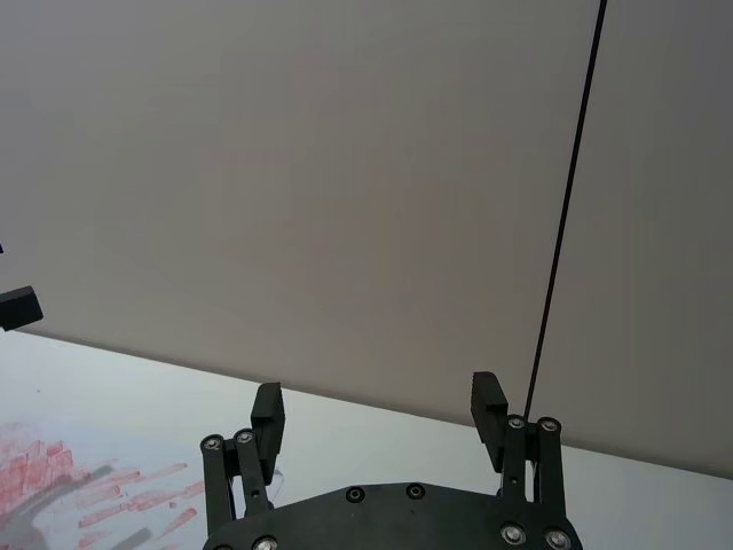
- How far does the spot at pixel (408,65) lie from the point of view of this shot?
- 34.6 centimetres, roughly.
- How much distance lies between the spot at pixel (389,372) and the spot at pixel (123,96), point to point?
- They're about 37.9 centimetres apart.
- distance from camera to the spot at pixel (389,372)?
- The camera is 46.5 centimetres from the spot at pixel (389,372).
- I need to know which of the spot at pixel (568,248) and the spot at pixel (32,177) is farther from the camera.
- Probably the spot at pixel (32,177).
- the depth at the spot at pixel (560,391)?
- Close to 41.3 centimetres.
